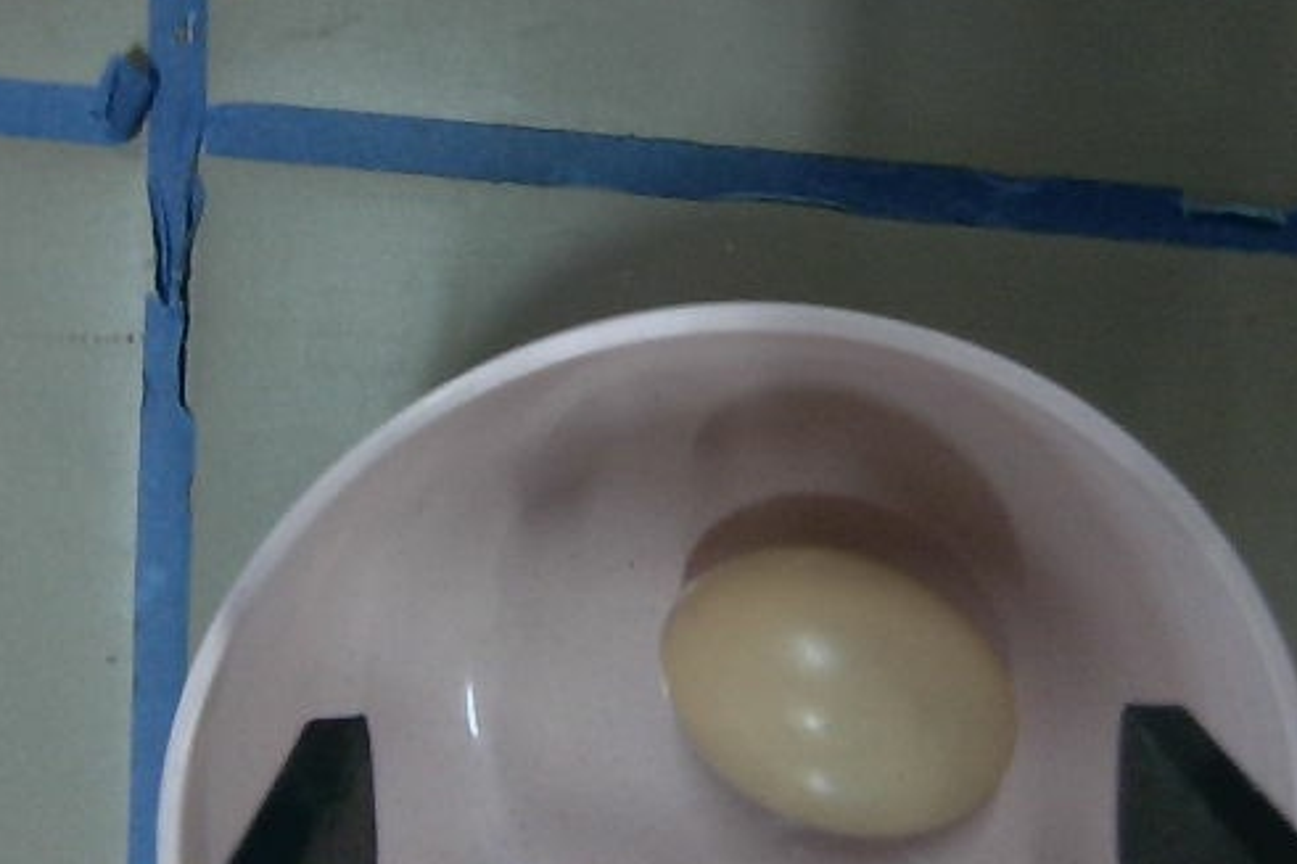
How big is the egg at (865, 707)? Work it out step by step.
Physical span ~ 5.9 cm
Edge pixels: (672, 610), (1003, 776)
Span in pixels = sqrt((1003 - 672)**2 + (776 - 610)**2) = 370 px
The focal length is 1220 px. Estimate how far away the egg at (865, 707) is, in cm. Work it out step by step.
Distance from the camera = focal length * physical span / span in pixels = 1220 * 5.9 / 370 = 19.5 cm
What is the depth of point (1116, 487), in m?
0.16
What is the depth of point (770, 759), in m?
0.19
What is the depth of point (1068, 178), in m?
0.21
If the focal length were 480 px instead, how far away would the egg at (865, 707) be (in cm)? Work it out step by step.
Distance from the camera = focal length * physical span / span in pixels = 480 * 5.9 / 370 = 7.7 cm
